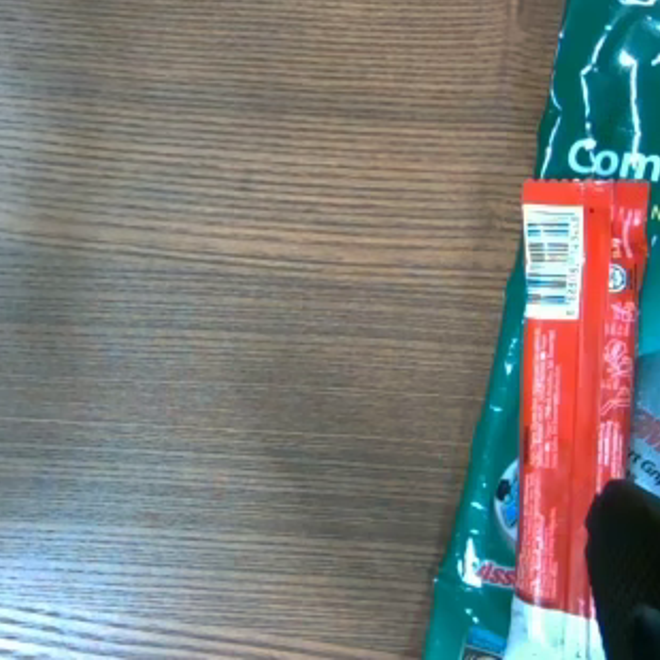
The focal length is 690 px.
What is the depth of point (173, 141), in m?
0.220
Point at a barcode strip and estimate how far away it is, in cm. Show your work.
Position in the image: (554, 222)
Opposite edges: (553, 207), (553, 318)
Size in pixels = 318 - 207 = 111 px
True size ≈ 3.1 cm
Distance = focal length * true size / size in pixels = 690 * 3.1 / 111 = 19.3 cm
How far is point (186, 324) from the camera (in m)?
0.223
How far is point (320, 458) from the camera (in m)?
0.222
